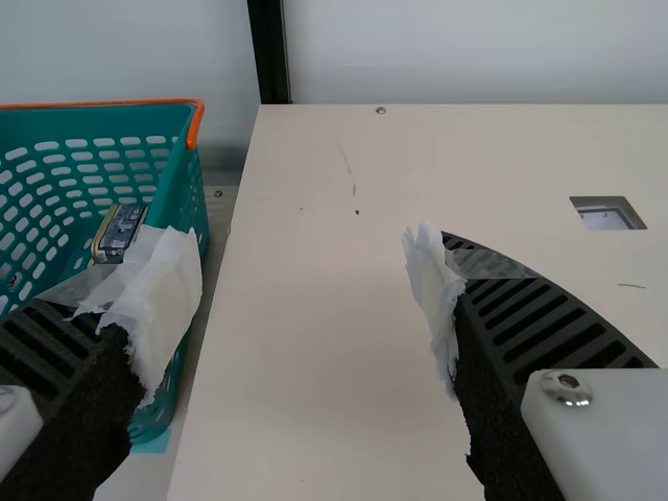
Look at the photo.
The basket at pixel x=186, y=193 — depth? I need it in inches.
17.2 in
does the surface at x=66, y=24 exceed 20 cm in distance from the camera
yes
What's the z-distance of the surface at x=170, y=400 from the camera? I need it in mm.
417 mm
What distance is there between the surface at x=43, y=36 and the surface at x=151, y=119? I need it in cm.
21.5 cm
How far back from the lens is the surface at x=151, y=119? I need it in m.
0.520 m
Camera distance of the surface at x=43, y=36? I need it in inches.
22.0 in
